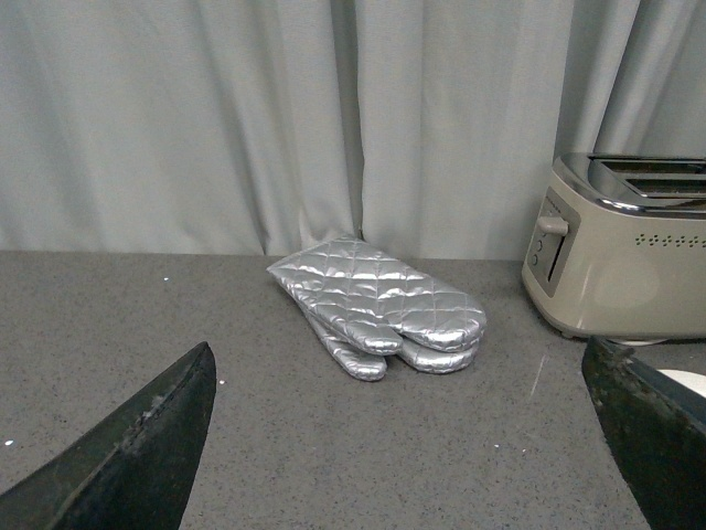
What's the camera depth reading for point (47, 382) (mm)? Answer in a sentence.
The camera sees point (47, 382) at a depth of 455 mm.
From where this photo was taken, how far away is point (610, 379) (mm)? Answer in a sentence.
Point (610, 379) has a depth from the camera of 89 mm.
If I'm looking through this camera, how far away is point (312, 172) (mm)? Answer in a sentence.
The camera is separated from point (312, 172) by 606 mm.
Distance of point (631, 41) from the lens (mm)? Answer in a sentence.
The camera's distance to point (631, 41) comes out to 540 mm.
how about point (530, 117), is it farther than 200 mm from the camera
Yes.
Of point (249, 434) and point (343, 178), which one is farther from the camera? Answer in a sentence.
Of point (343, 178) and point (249, 434), the camera is farther from point (343, 178).
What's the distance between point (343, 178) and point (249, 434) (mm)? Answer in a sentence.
Point (249, 434) lies at a distance from point (343, 178) of about 358 mm.
